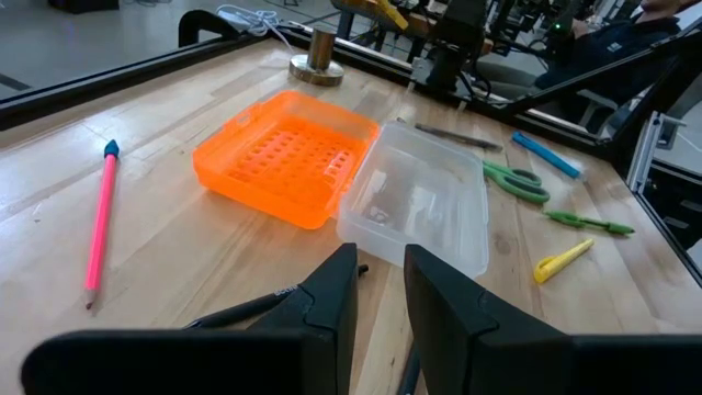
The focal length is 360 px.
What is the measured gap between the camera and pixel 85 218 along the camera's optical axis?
0.261m

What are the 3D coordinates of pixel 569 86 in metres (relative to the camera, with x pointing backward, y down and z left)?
(-0.650, -0.211, -0.399)

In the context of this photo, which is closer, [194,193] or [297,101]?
[194,193]

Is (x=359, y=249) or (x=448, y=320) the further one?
(x=359, y=249)

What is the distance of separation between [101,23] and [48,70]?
0.960m

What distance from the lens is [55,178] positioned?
283mm

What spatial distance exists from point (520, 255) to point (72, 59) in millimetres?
2724

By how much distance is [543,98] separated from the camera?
66.9cm

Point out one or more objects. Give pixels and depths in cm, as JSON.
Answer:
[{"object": "brass bell", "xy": [319, 55], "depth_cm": 59.4}]

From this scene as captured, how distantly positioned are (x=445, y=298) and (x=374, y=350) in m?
0.187

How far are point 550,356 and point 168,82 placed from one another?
526mm

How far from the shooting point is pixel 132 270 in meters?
0.239

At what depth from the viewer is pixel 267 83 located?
54.2cm

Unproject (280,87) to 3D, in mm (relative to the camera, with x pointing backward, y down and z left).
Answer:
(-549, -175, 114)

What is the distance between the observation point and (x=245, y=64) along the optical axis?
0.581 m

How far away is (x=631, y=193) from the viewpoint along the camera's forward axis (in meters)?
0.594

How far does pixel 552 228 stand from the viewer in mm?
432

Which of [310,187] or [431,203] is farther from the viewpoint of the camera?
[431,203]
